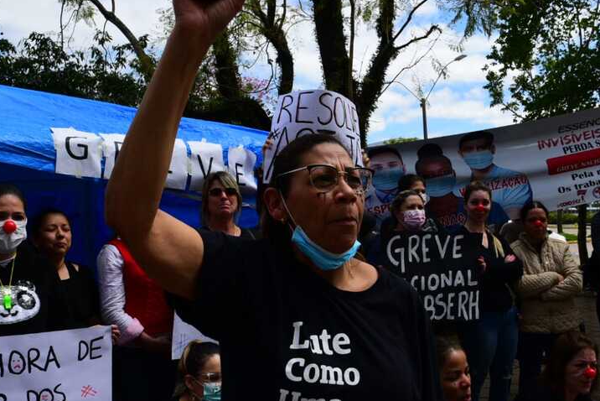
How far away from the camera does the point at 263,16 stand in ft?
29.4

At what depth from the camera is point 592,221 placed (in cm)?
484

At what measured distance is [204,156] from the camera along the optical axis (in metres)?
5.15

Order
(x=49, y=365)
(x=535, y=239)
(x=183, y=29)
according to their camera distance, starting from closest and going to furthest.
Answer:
(x=183, y=29) → (x=49, y=365) → (x=535, y=239)

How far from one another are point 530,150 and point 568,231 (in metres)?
52.3

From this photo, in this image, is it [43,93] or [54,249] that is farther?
[43,93]

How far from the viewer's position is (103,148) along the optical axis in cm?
448

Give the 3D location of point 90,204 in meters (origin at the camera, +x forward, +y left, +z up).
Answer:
(6.31, 1.89, -0.03)

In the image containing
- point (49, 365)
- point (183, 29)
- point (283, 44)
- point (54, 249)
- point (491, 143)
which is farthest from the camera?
point (283, 44)

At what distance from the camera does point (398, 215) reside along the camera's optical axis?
442cm

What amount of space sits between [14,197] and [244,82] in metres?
7.09

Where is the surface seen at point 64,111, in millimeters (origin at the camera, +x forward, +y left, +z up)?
(4956, 1666, 632)

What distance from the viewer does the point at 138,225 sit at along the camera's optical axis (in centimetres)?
113

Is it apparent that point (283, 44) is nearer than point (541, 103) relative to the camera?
Yes

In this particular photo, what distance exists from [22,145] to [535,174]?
16.9 feet

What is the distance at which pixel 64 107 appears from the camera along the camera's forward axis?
5.06 m

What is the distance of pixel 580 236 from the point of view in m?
14.5

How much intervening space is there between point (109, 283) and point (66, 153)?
0.95 metres

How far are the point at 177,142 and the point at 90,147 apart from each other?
780 millimetres

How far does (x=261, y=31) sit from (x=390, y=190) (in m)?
3.21

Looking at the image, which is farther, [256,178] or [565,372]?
[256,178]

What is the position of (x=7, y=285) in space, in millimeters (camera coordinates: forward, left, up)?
(3256, 1355, -395)

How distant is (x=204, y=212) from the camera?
160 inches
